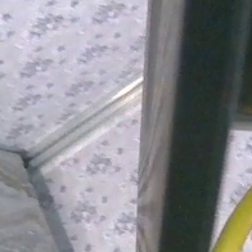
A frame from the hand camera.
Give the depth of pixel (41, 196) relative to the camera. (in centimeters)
91.7 centimeters, roughly.
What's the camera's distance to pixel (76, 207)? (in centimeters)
The depth is 89.6 centimeters.
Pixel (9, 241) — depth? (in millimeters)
About 719 millimeters.
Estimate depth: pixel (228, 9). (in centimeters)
Close to 2.8 centimeters.
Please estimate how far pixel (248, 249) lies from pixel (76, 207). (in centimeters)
31.1 centimeters
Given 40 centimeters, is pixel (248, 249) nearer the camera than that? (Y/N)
N.
